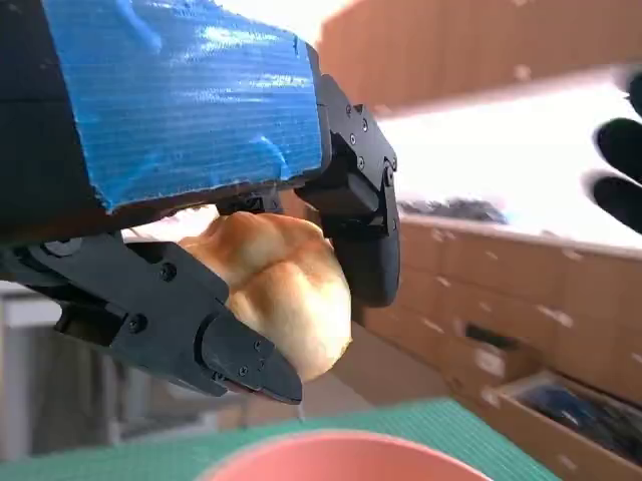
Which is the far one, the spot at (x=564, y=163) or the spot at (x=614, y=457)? The farther one is the spot at (x=564, y=163).
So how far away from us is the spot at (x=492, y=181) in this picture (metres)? I'd estimate 2.30 m.
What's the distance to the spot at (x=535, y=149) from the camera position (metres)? It's 2.07 m away.
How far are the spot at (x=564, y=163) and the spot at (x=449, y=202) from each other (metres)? I'd say 0.71 m.
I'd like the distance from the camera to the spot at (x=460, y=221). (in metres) It's 2.29 m away.
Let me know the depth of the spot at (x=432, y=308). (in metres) The camera is 2.33 m from the spot at (x=432, y=308).
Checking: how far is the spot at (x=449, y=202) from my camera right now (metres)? Around 2.53 m.
